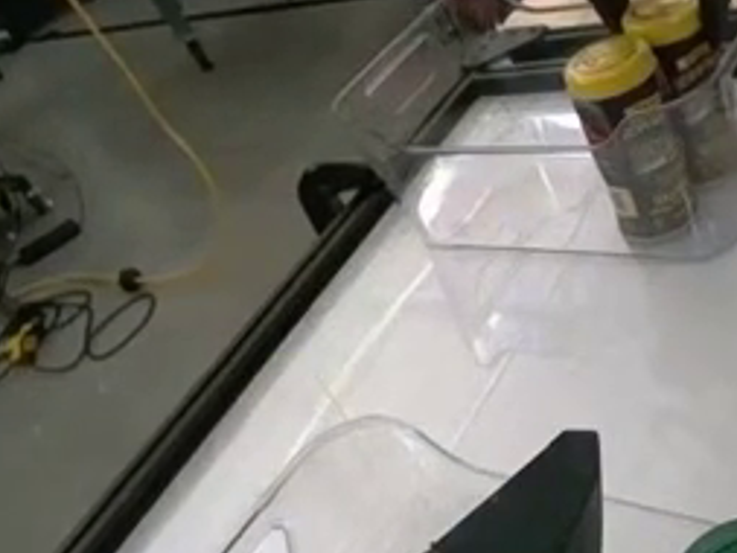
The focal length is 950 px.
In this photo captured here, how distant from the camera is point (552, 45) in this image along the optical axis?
772mm

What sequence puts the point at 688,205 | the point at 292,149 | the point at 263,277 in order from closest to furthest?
the point at 688,205 → the point at 263,277 → the point at 292,149

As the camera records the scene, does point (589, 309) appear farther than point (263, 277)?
No

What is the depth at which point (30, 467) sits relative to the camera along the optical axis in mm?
2277

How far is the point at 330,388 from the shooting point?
0.57m

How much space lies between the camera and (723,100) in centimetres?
48.8

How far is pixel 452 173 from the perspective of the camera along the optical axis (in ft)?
2.30

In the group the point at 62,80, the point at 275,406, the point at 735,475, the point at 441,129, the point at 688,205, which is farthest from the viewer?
the point at 62,80

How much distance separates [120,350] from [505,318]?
2085 mm

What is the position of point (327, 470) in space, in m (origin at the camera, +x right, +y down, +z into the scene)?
(-0.019, 0.103, 0.516)

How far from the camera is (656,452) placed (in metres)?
0.42

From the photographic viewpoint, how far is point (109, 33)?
4.84 metres

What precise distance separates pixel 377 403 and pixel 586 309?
128 millimetres

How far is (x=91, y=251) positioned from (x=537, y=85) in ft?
8.19

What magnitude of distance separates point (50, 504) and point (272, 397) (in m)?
1.68

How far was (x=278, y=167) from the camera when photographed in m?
3.01

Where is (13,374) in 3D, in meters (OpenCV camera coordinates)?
(-0.868, 0.250, 2.650)

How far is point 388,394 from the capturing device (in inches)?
21.35

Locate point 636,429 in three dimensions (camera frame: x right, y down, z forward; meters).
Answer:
(0.126, 0.073, 0.434)

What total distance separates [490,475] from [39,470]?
6.459 feet

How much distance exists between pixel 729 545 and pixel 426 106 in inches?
19.90

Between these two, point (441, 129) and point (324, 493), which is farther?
point (441, 129)
